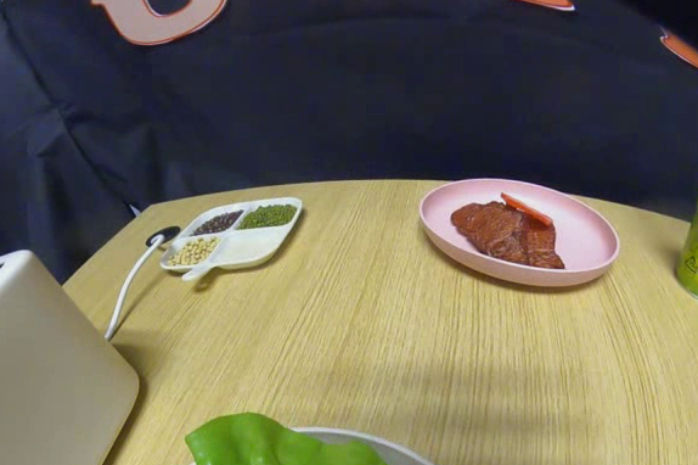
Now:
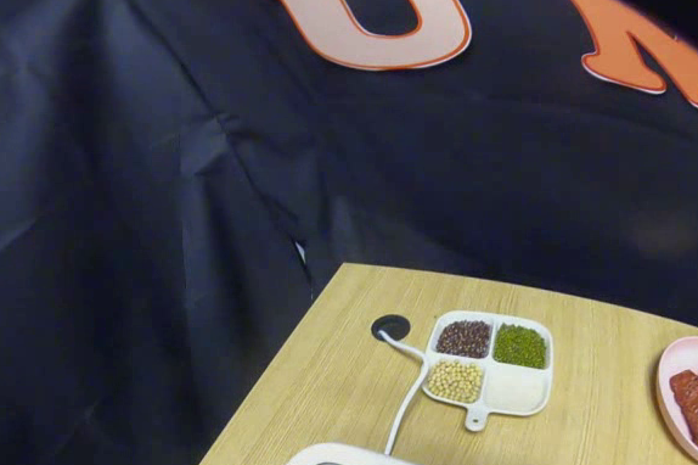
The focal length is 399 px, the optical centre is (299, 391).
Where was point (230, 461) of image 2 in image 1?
hidden
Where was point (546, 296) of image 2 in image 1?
[320, 185]
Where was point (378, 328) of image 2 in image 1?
[153, 238]
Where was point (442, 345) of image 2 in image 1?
[194, 232]
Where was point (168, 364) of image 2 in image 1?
hidden
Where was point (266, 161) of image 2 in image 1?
[97, 134]
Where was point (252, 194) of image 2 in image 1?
[86, 164]
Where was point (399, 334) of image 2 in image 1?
[166, 238]
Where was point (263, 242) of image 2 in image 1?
[98, 206]
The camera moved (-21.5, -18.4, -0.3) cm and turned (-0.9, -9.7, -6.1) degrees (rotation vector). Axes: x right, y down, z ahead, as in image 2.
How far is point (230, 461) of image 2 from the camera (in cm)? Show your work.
In image 1: hidden, so can't triangulate
Depth by eye ~ 48.1 cm
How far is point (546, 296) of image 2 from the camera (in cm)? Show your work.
In image 1: (320, 185)
Lens distortion: too large to triangulate
Depth by eye ~ 50.0 cm
